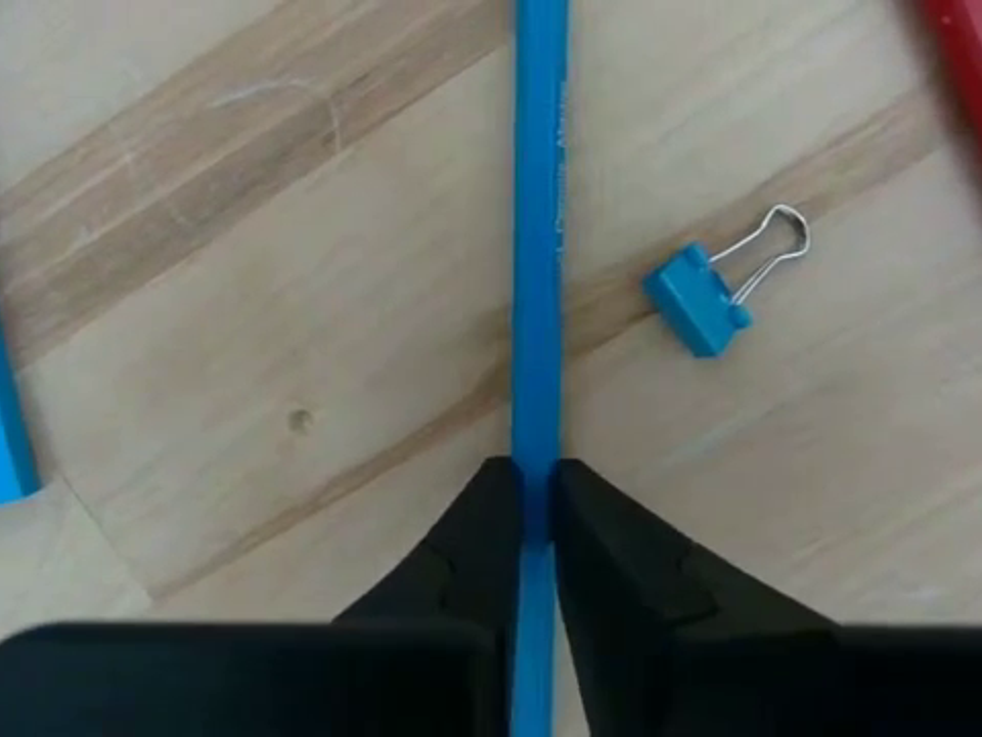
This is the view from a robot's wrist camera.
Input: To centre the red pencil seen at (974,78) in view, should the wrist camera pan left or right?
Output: right
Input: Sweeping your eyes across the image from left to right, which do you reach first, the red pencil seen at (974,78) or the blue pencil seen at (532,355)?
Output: the blue pencil
